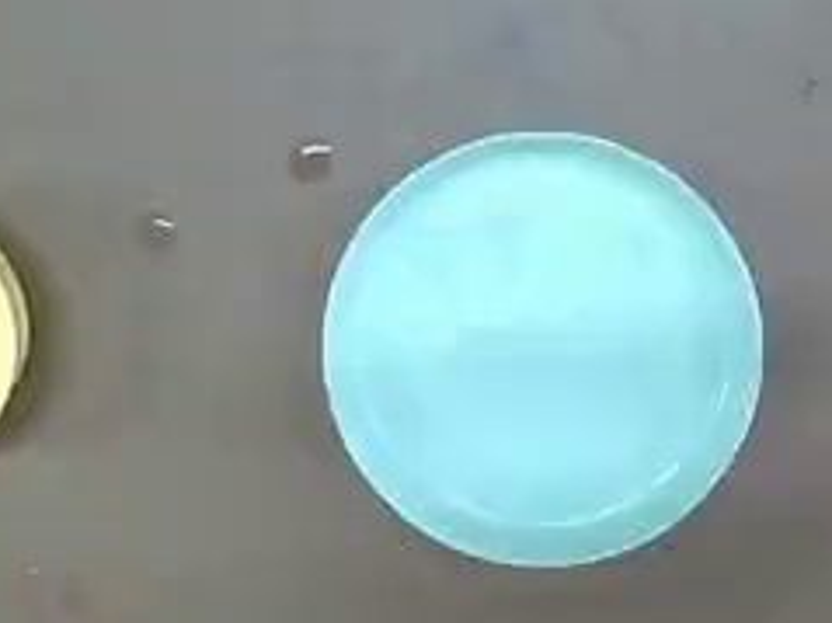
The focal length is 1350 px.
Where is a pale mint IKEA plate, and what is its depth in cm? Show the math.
Pixel: (541, 335)
Endpoints: (325, 349), (760, 349)
Apparent span = 760 - 325 = 435 px
Actual span ≈ 18.2 cm
Distance = focal length * actual span / apparent span = 1350 * 18.2 / 435 = 56.5 cm
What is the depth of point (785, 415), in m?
0.59
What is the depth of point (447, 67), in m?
0.55
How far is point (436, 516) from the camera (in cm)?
58.4
